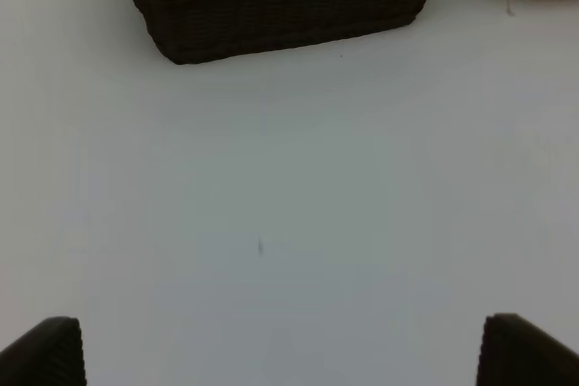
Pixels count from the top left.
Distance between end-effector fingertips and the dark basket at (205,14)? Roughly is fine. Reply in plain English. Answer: The dark basket at (205,14) is located 39cm from the end effector's fingertips.
